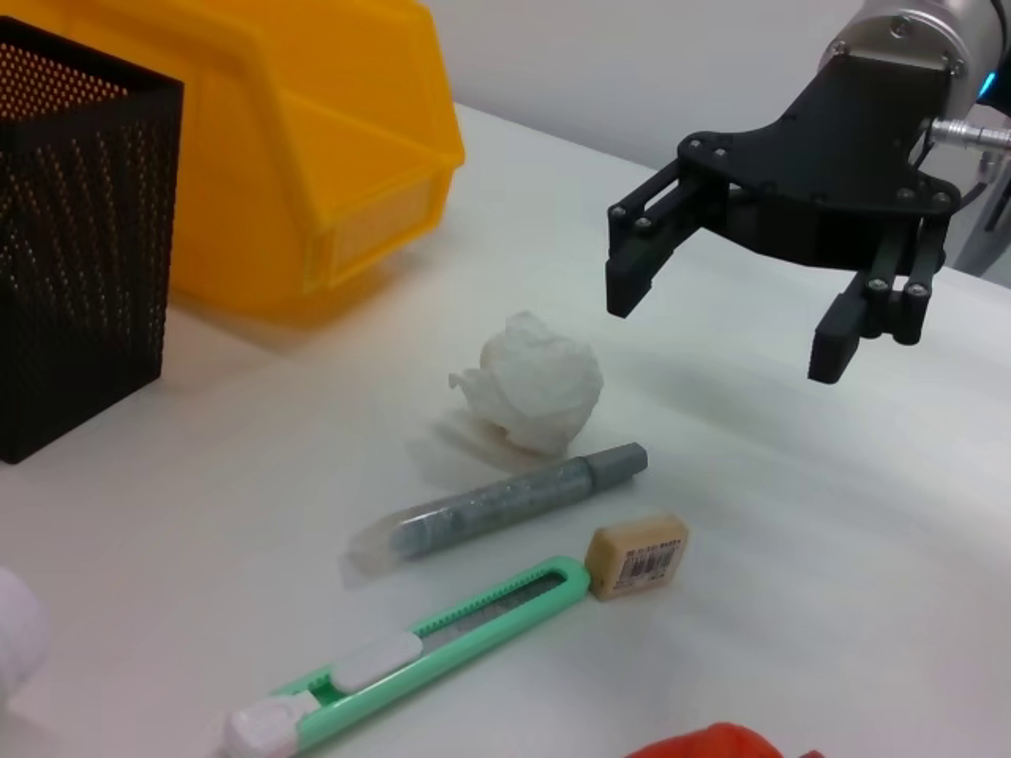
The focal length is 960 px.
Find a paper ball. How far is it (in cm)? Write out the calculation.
Position in the image: (529, 386)
Edge pixels: (484, 347), (587, 421)
Apparent size = sqrt((587 - 484)**2 + (421 - 347)**2) = 127 px
Real size ~ 4.8 cm
Distance = focal length * real size / apparent size = 960 * 4.8 / 127 = 36.3 cm
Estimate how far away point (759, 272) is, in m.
0.622
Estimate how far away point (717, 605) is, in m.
0.327
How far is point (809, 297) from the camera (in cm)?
60.5
